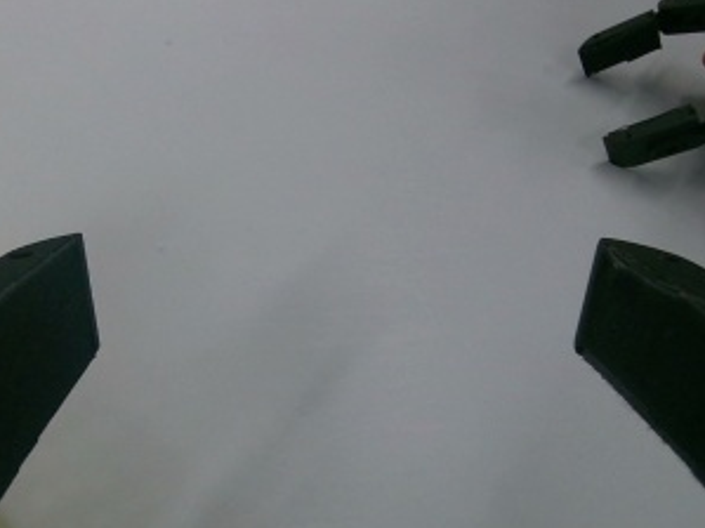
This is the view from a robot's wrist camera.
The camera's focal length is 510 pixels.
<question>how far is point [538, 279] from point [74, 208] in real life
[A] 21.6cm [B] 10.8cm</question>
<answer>A</answer>
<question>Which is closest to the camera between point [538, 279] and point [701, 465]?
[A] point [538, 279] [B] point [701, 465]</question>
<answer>B</answer>
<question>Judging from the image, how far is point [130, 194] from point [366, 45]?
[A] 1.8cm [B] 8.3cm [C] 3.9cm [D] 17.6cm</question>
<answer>D</answer>
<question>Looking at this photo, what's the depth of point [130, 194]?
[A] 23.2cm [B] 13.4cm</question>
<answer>A</answer>
